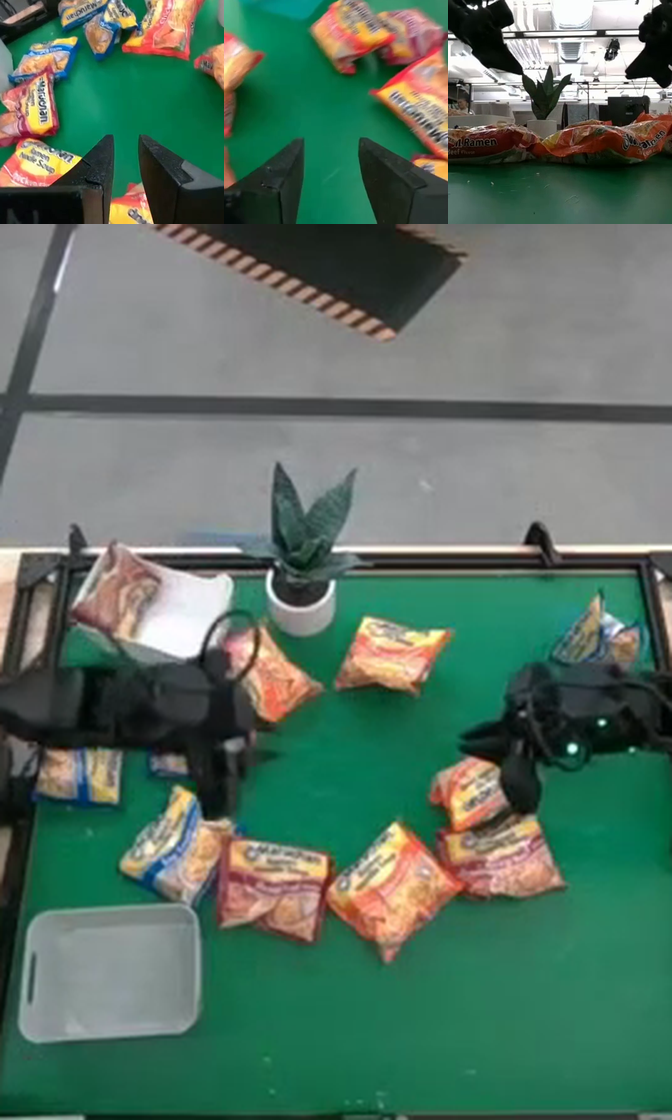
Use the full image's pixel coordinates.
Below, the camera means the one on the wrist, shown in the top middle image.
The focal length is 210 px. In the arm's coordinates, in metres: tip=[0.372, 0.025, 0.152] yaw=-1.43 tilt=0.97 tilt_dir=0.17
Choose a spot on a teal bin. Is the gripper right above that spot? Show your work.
Teal bin: at (285, 1)
Spot straight below the gripper: (327, 206)
Gap right in the image ≈ -0.068 m
Gap up in the image ≈ 0.352 m
Image right, in the arm's axes = (cos(yaw), sin(yaw)) = (cos(-1.43), sin(-1.43)) = (0.140, -0.990)
Image up, in the arm's axes = (-sin(yaw), cos(yaw)) = (0.990, 0.140)
Move = gap right × image right + gap up × image up = -0.068 × (0.140, -0.990) + 0.352 × (0.990, 0.140) = (0.339, 0.117) m
New position = tip + move = (0.372, 0.025) + (0.339, 0.117) = (0.711, 0.142) m
Length of the move = √(0.339² + 0.117²) = 0.359 m
Lined up (within 0.02 m)? 0.359 ≥ 0.02, so no
